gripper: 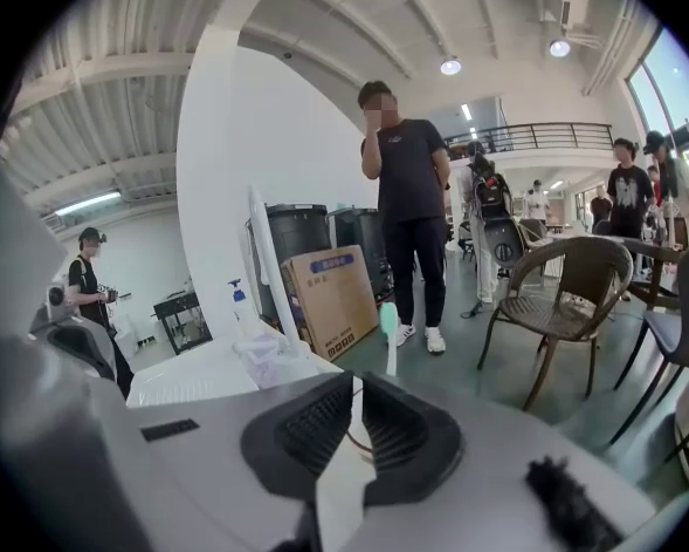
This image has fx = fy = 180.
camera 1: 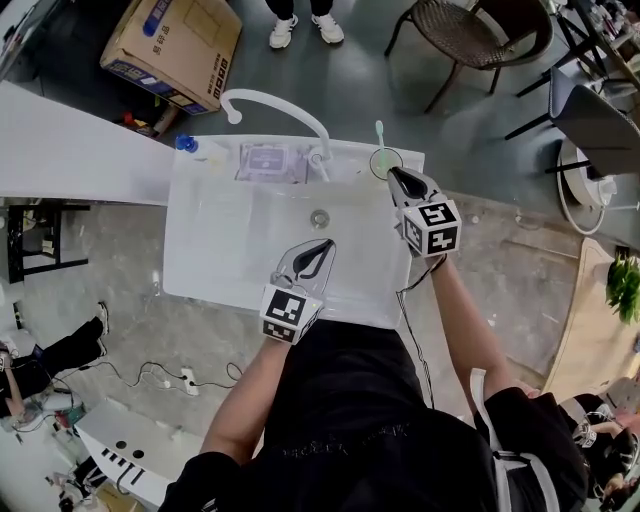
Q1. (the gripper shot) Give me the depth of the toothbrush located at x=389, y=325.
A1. Roughly 0.182 m from the viewpoint.

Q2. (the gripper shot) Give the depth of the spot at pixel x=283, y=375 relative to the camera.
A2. Close to 0.213 m.

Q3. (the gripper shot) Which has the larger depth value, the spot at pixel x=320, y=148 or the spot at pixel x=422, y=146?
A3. I think the spot at pixel x=320, y=148.

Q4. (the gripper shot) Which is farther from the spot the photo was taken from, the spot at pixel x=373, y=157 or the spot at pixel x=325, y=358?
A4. It's the spot at pixel x=325, y=358.

